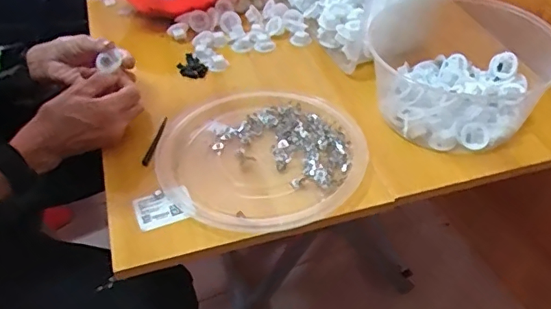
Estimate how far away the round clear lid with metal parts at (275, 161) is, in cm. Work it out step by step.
Edge pixels: (155, 161), (368, 161)
Real span ≈ 24.9 cm
Apparent span = 368 - 155 = 213 px
Focal length ≈ 520 px
Depth = focal length × real span / apparent span = 520 × 24.9 / 213 = 60.8 cm
